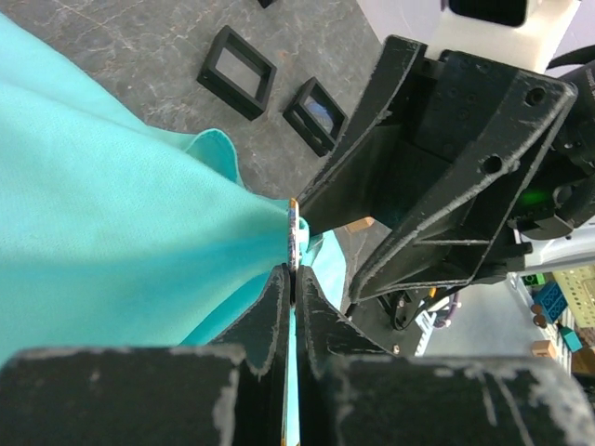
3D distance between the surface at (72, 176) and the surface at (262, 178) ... 21 centimetres.
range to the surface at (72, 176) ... 21 centimetres.
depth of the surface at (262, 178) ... 41 centimetres.
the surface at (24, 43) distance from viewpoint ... 25 centimetres.
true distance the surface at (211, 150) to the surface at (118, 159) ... 14 centimetres.
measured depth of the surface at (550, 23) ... 18 centimetres.
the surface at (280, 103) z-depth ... 45 centimetres.
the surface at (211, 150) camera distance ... 35 centimetres.
